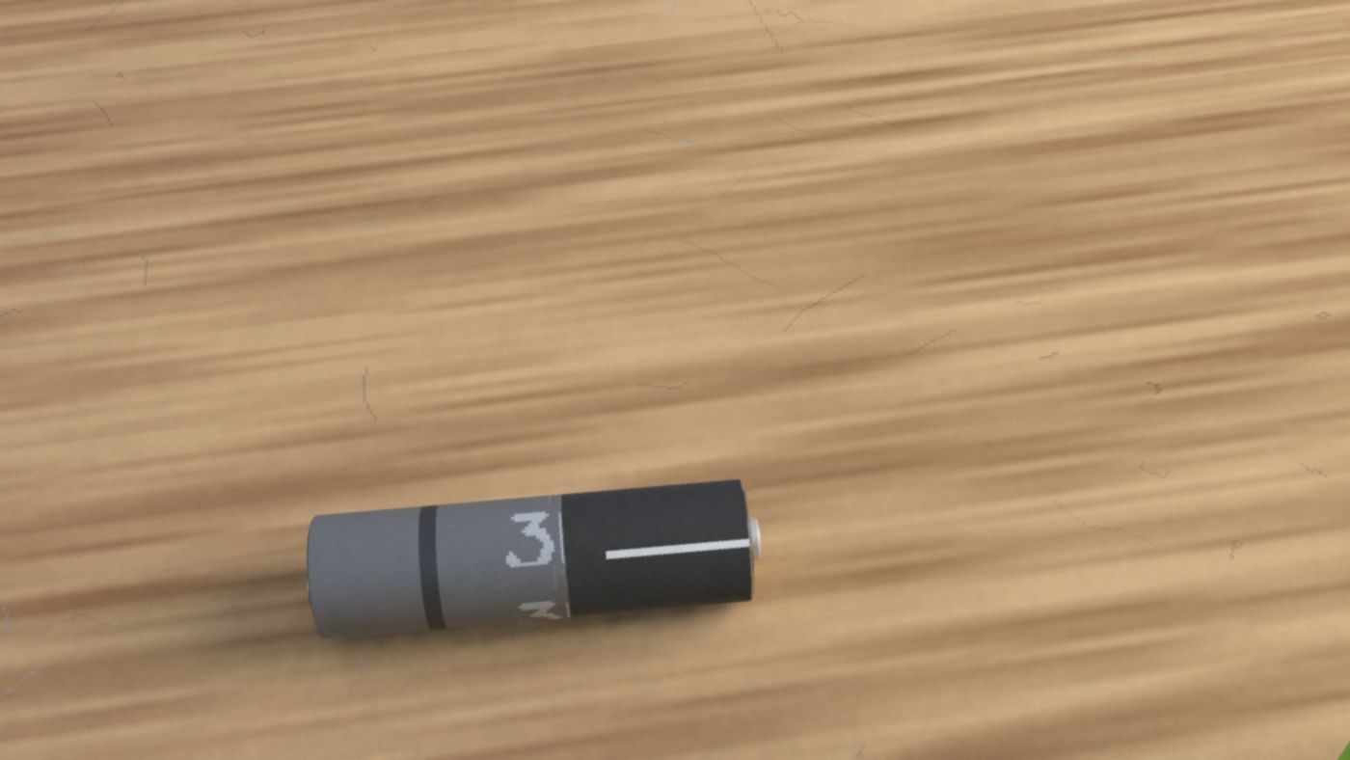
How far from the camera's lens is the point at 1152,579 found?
7.57 inches

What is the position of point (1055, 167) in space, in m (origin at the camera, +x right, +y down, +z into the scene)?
(0.056, -0.031, 0.238)

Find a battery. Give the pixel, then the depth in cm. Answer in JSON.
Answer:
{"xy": [530, 558], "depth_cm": 18.0}

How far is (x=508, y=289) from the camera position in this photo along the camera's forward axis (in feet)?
0.737

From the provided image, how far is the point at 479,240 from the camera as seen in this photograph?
9.09 inches

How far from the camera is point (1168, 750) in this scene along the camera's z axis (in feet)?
0.584

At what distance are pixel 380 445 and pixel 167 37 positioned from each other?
0.312 ft

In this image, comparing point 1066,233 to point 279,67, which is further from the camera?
point 279,67

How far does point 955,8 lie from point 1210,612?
0.380 feet

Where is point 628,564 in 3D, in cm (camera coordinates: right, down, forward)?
(-0.5, 2.1, 18.1)

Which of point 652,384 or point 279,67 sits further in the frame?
point 279,67

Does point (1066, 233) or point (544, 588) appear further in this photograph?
point (1066, 233)

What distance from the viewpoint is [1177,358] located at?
21.4cm

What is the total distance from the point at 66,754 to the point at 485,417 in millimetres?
64

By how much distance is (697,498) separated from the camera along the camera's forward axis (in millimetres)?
184

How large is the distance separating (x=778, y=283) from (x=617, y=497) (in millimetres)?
52

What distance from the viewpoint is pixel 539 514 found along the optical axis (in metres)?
0.183

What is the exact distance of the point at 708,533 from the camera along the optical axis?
0.595ft
